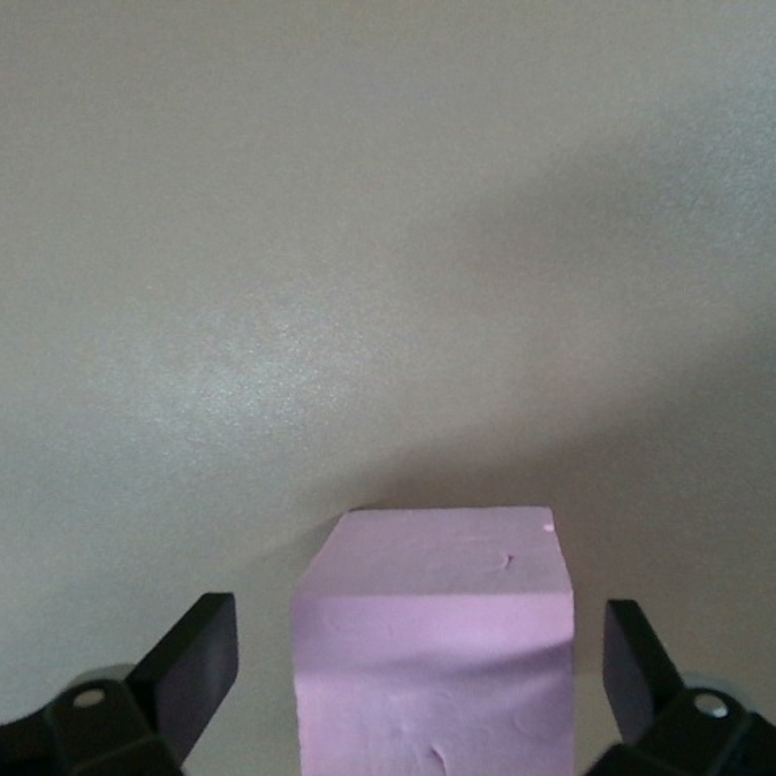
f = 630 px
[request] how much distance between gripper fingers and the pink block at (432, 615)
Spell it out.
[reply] three centimetres
